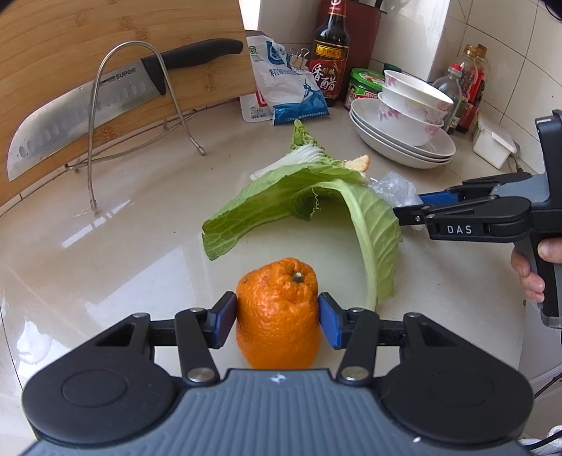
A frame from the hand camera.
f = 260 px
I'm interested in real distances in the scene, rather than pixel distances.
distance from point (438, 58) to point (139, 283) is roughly 0.642 metres
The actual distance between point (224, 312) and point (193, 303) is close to 0.072 metres.
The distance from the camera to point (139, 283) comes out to 0.180 metres.
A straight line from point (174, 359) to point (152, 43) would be 0.300 metres long.
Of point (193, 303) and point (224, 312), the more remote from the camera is point (193, 303).
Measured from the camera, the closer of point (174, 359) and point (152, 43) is point (174, 359).
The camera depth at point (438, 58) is 0.379 metres.
